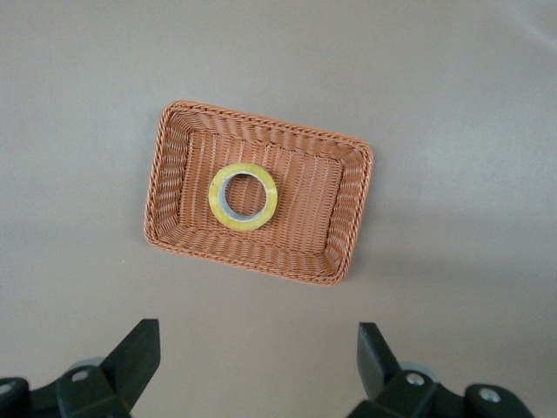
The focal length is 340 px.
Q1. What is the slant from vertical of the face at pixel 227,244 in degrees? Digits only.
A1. 23

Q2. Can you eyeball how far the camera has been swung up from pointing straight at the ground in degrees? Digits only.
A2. 7

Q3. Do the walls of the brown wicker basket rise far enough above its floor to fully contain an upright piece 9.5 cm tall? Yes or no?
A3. no

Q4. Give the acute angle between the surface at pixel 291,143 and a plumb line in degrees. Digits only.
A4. 26

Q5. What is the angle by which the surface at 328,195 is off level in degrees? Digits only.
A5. 1

